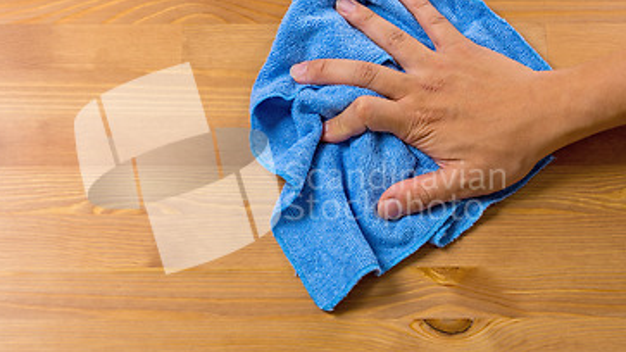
Question: I need to know if the wood knot seen at (449,325) is closer than 0.25 m to the camera. (yes/no)
Answer: No.

Question: Checking: how far is point (254,318) from my camera right now? In meters, please.
Answer: 0.524 m.

Question: Estimate the camera's range to the blue cloth. In meters, please.
Answer: 0.529 m.

Question: Distance between the wood knot seen at (449,325) and the blue cloth seen at (368,159) please
In meters, please.
Answer: 0.130 m.

Question: Give me the depth of point (392,49). In meters, please.
Answer: 0.547 m.

Question: Find the real distance, not the image one, between point (392,49) and point (442,204). In meters, please.
Answer: 0.119 m.

Question: So how far away from us is point (109,75) in this picture? In meters, please.
Answer: 0.579 m.

Question: how far is point (254,318) from point (109,75) in real life
In meters, please.
Answer: 0.219 m.

